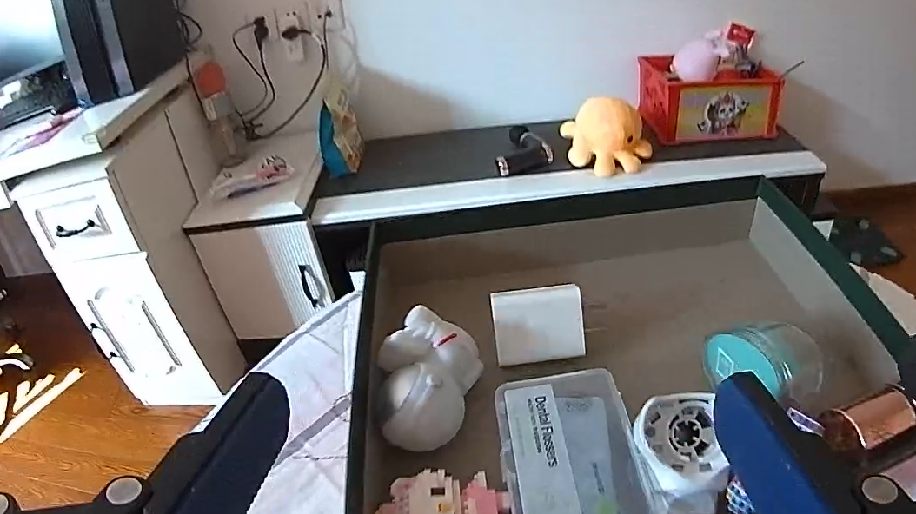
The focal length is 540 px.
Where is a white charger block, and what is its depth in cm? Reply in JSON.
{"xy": [538, 323], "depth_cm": 29.4}
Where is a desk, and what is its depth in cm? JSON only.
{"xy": [75, 166], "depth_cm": 76.3}
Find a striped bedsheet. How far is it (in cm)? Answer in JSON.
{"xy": [300, 478], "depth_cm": 24.3}
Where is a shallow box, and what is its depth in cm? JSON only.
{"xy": [823, 253], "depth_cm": 29.0}
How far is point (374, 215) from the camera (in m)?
1.074
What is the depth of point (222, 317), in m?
1.160
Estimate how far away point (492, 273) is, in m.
0.368
